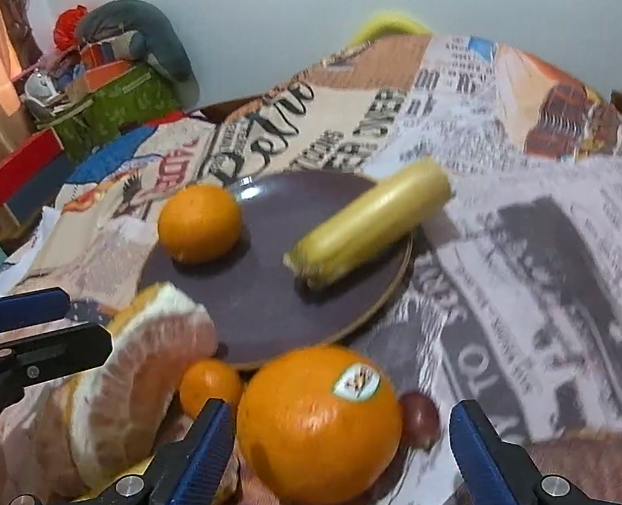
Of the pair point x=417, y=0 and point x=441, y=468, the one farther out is point x=417, y=0.
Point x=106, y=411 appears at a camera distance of 16.0 cm.
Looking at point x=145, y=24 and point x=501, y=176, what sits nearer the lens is point x=501, y=176.
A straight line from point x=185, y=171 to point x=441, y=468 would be 40.0 cm long.
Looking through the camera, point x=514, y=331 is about 18.5 cm away.
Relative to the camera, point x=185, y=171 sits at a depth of 43.5 cm.
